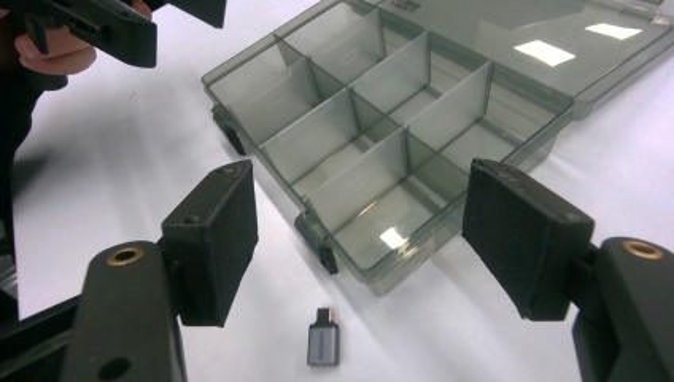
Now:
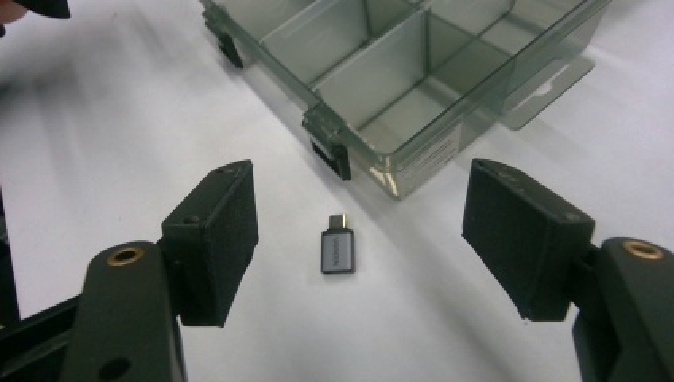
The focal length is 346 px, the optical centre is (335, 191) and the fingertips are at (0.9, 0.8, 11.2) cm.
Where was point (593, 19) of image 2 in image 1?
[557, 134]
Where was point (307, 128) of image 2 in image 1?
[299, 229]
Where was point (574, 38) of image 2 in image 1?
[541, 149]
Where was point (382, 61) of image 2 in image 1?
[367, 169]
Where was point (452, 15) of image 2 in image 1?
[429, 127]
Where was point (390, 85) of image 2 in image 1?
[375, 184]
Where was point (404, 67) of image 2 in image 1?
[388, 169]
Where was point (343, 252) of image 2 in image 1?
[328, 346]
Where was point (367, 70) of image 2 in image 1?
[354, 178]
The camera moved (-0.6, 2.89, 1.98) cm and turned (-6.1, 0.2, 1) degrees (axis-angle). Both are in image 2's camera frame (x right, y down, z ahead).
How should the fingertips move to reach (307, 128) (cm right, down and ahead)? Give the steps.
Match in image 1: (299, 229)
Lens distortion: small
Without the rotation = (299, 229) rotated by (6.1, -0.2, -1) degrees = (298, 193)
Disparity in y = 193 - 128 = 65 px
Pixels from centre = 193 - 191 = 2 px
Depth = (focal length * move down - pixels from centre * move ahead) / disparity = (346 * 2.89 - 2 * 1.98) / 65 = (999.94 - 3.96) / 65 = 995.98 / 65 = 15.3 cm
Right of the camera = (x - centre x) * depth / focal length = (307 - 335) * 15.3 / 346 = -1.2 cm
Down from the camera = (y - centre y) * depth / focal length = (128 - 191) * 15.3 / 346 = -2.8 cm
Offset = (right, down, depth) - fingertips = (-1.2, -2.8, 15.3) - (0.9, 0.8, 11.2) = (-2.1, -3.6, 4.1) cm
Is that point where the fingertips would close? no
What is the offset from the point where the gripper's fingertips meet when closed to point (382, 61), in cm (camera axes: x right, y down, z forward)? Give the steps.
Match in image 1: (367, 169)
Lens distortion: small
Without the rotation = (367, 169) rotated by (6.1, -0.2, -1) degrees = (365, 131)
Disparity in y = 131 - 61 = 70 px
Pixels from centre = 131 - 191 = -60 px
Depth = (focal length * move down - pixels from centre * move ahead) / disparity = (346 * 2.89 - (-60) * 1.98) / 70 = (999.94 - (-118.8)) / 70 = 1118.74 / 70 = 16.0 cm
Right of the camera = (x - centre x) * depth / focal length = (382 - 335) * 16.0 / 346 = 2.2 cm
Down from the camera = (y - centre y) * depth / focal length = (61 - 191) * 16.0 / 346 = -6.0 cm
Offset = (right, down, depth) - fingertips = (2.2, -6.0, 16.0) - (0.9, 0.8, 11.2) = (1.3, -6.8, 4.8) cm
Is that point where the fingertips would close? no
